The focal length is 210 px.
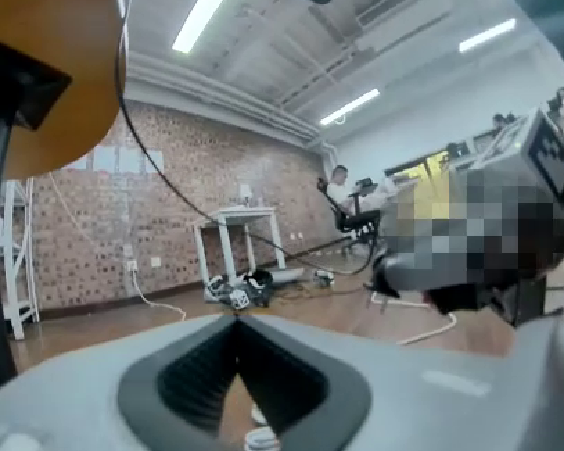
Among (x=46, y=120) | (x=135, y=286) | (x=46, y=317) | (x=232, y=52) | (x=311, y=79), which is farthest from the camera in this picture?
(x=311, y=79)

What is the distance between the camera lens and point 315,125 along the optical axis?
4.331 metres

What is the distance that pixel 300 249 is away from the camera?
11.304 feet

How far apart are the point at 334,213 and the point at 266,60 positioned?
2219 millimetres

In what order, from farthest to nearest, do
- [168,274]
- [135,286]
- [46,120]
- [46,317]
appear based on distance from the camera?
[168,274] → [135,286] → [46,317] → [46,120]

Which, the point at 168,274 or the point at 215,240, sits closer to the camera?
the point at 168,274

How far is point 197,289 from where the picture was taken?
1875mm

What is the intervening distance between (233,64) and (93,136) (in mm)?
2397

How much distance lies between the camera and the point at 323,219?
4.321 m

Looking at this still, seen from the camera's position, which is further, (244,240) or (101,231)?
(244,240)

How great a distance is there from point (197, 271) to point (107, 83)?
1937 millimetres

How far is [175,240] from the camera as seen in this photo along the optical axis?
6.000 feet

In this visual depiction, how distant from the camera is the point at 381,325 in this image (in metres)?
0.609

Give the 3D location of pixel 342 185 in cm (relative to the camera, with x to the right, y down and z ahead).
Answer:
(77.1, -49.3, 263.6)

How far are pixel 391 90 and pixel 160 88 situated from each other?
4.019 m

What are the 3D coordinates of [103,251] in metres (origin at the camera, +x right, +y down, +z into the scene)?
(-1.417, 0.240, 1.279)

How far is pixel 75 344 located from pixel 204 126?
2.605 m

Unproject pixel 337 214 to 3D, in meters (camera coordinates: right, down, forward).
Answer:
(0.662, -0.129, 2.542)

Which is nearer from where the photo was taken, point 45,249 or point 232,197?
point 45,249

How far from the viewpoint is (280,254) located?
7.372 ft

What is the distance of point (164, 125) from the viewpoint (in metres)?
1.928

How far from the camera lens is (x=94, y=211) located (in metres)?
1.267

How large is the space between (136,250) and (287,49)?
302.1 centimetres
